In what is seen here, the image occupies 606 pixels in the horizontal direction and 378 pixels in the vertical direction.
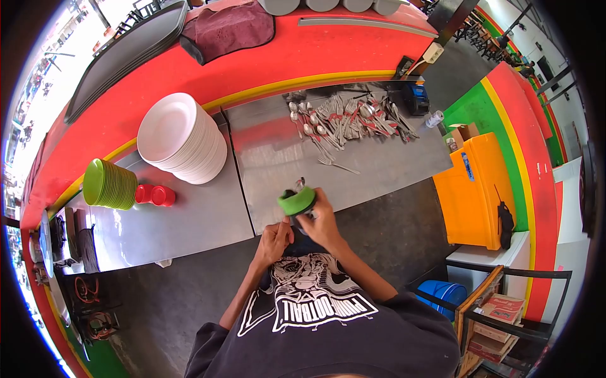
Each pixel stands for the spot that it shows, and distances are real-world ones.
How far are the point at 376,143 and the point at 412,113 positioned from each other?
284 millimetres

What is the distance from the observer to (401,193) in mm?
1558

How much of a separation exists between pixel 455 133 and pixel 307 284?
1986mm

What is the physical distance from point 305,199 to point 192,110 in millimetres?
390

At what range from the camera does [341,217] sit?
4.951 ft

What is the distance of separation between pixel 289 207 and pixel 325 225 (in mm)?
82

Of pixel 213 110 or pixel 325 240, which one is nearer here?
pixel 325 240

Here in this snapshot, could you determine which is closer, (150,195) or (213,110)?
(150,195)

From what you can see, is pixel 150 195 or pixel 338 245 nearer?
pixel 338 245

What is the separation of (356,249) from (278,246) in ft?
3.974

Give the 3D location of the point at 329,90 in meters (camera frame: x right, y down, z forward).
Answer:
(0.127, -0.447, 0.787)

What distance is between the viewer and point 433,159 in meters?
0.783

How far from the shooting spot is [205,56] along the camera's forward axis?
39.7cm

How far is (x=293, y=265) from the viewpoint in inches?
17.57

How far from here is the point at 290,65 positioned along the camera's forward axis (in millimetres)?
570

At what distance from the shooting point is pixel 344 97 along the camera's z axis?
75.6cm

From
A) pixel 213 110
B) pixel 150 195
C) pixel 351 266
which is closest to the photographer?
pixel 351 266

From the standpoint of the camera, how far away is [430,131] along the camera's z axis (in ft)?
2.573

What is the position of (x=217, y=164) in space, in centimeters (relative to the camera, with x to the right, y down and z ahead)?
(-28.4, -8.6, 61.6)

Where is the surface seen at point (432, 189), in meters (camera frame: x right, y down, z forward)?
(1.307, -0.006, 1.600)

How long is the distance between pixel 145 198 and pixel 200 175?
24.9 cm

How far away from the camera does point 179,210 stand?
653mm

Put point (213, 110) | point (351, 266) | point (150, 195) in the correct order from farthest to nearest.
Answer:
point (213, 110) > point (150, 195) > point (351, 266)
